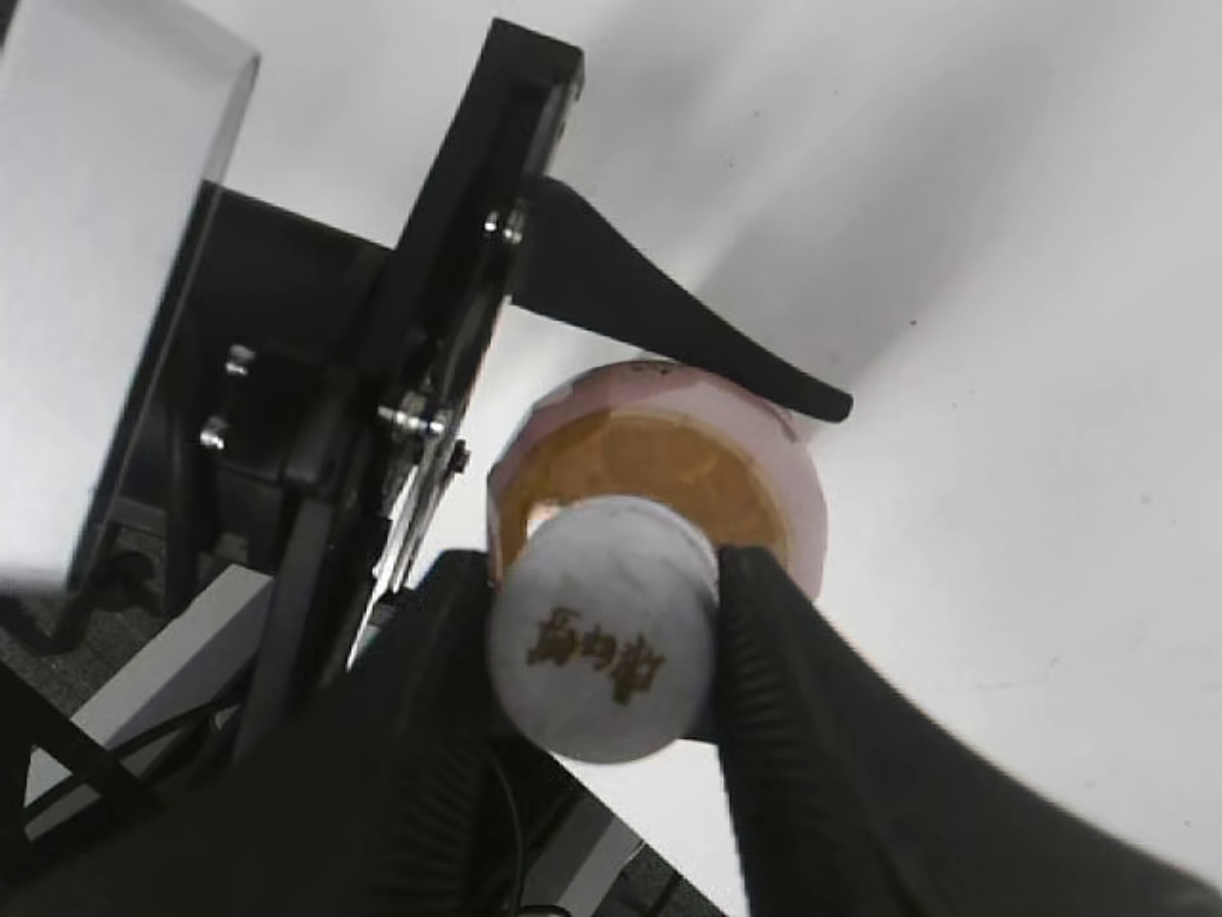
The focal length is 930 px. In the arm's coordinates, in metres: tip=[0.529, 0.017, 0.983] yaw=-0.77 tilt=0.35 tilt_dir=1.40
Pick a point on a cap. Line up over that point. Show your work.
Cap: pixel (602, 656)
Going straight down, the gripper lands at: (606, 619)
Offset right in the picture ≈ 0.002 m
Offset up in the picture ≈ -0.001 m
Picture right, in the arm's axes = (cos(yaw), sin(yaw)) = (cos(-0.77), sin(-0.77)) = (0.718, -0.696)
Picture up, in the arm's axes = (-sin(yaw), cos(yaw)) = (0.696, 0.718)
Move = offset right · picture right + offset up · picture up = 0.002 · (0.718, -0.696) + (-0.001) · (0.696, 0.718) = (0.001, -0.002) m
New position = tip + move = (0.529, 0.017) + (0.001, -0.002) = (0.530, 0.015) m
Length of the move = √(0.001² + (-0.002)²) = 0.002 m
Lined up to begin with (within 0.02 m)? 0.002 < 0.02, so yes
